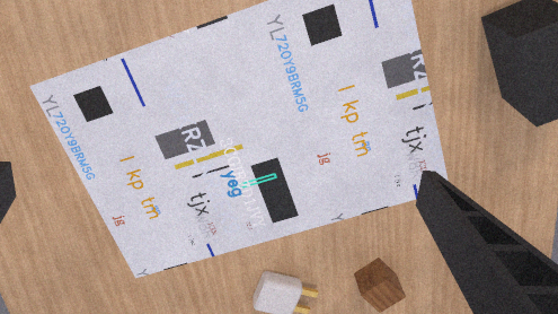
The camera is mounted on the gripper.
How far must I translate sideways so my jaws align with the block @ (379, 285)? Use centimeters.
=> 14.4 right
left/right distance from the fingertips to the sheet of paper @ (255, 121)
Use centimeters.
=> 3.0 right
Work out how much the end effector should move sideways and vertically to point at the charger. Use centimeters.
=> 5.9 right, then 28.4 down
how far ahead along the gripper direction is the sheet of paper
Use centimeters. Leave out the unit.
=> 28.9
Is the gripper going to be short of the block @ (532, 57) even after moving 50 cm in the direction it points? Yes or no?
=> no
Robot, how far forward along the tool axis is the block @ (379, 285) from your fingertips? Use centimeters. Leave out the unit.
=> 26.5
